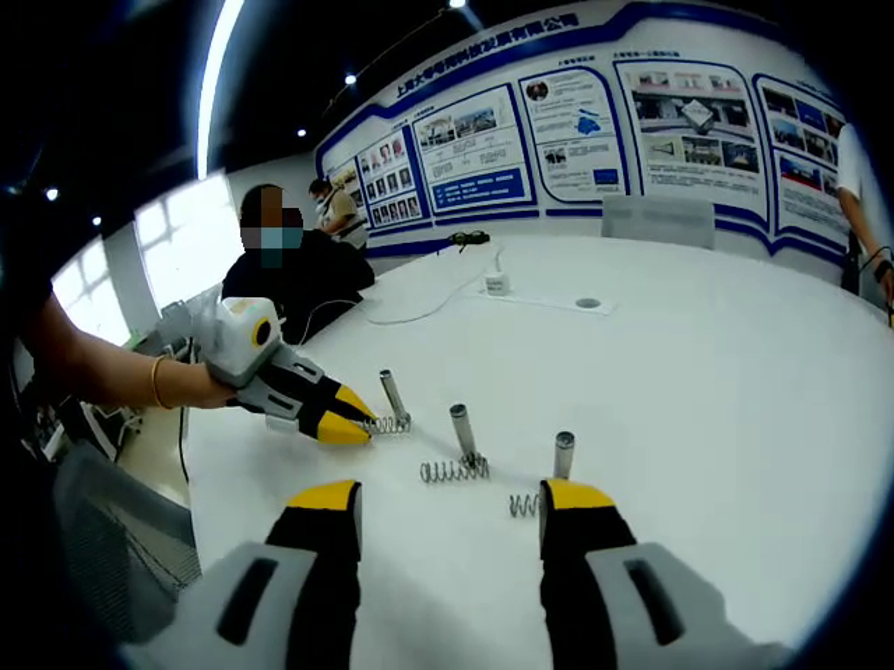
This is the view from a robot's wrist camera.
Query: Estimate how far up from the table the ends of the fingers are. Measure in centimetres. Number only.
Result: 7.6
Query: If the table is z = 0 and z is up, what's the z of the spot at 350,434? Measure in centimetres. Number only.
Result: 2.3
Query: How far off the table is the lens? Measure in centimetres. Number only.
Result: 18.9
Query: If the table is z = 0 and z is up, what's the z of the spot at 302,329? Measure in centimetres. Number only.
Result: 2.2
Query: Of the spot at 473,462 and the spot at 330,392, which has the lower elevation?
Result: spot at 473,462
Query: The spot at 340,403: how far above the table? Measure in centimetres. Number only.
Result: 3.8
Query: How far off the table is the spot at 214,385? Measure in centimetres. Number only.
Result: 10.3
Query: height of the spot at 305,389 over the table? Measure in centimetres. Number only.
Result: 5.9
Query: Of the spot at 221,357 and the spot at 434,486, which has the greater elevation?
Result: spot at 221,357
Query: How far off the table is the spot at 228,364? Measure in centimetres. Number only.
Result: 12.2
